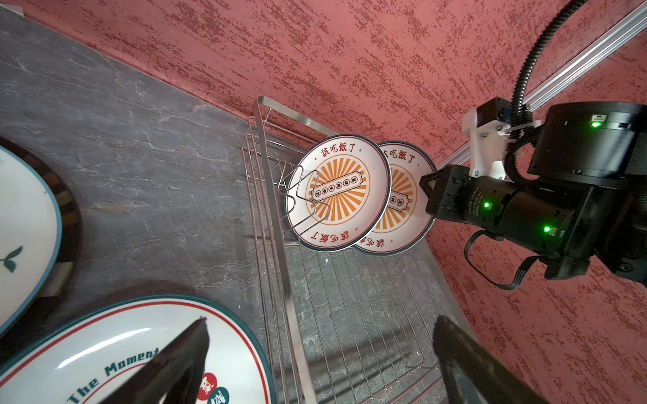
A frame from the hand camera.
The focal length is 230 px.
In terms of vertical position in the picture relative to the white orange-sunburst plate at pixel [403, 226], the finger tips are further down.
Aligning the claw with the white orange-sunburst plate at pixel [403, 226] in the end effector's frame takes 5.7 inches right and 4.8 inches down.
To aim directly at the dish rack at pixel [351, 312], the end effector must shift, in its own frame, down.
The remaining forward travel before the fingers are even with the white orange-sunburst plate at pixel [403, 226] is 10.4 inches.
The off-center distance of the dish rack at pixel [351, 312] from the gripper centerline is 2.1 inches right.
